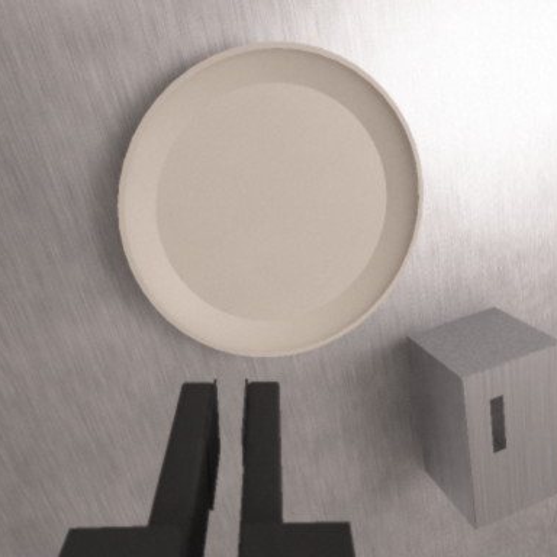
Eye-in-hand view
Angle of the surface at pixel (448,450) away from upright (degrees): 0
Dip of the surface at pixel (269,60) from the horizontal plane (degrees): 34
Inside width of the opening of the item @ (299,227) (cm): 14
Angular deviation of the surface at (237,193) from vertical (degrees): 90
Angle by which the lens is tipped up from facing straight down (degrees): 23
